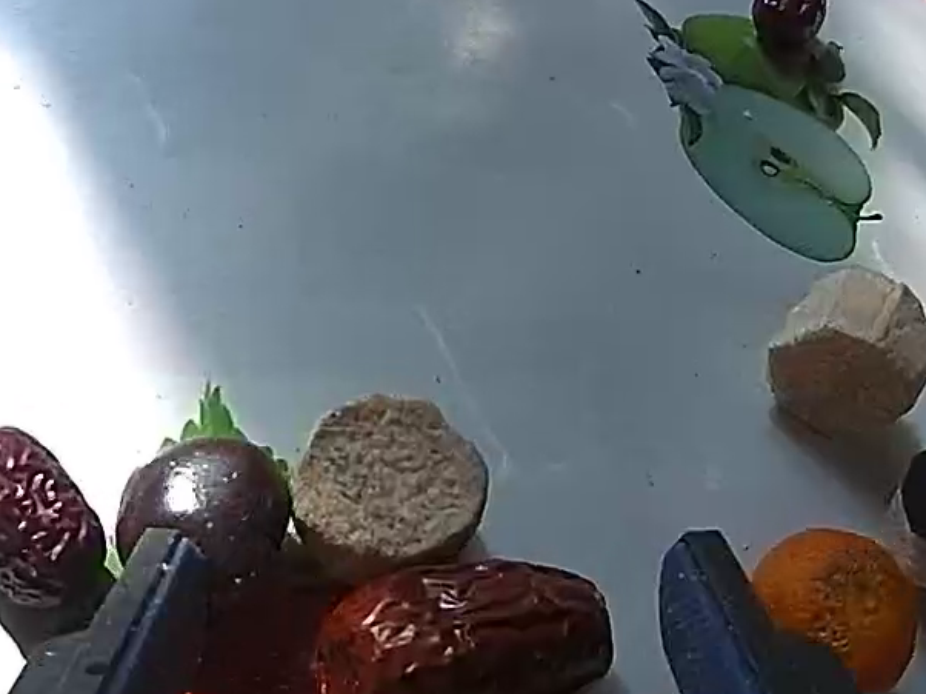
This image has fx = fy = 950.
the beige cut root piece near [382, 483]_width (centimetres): 3
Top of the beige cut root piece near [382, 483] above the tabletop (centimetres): 2
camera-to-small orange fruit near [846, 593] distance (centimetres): 13
